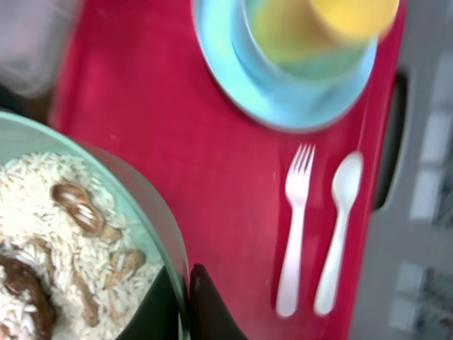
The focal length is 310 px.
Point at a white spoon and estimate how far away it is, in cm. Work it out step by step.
Pixel: (348, 175)
Endpoints: (319, 315), (352, 153)
Span in the image = sqrt((352 - 319)**2 + (315 - 153)**2) = 165 px
Physical span ~ 16.0 cm
Depth = focal length * physical span / span in the image = 310 * 16.0 / 165 = 30.1 cm
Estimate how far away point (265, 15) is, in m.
0.220
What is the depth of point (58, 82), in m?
0.214
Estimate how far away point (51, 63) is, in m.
0.216
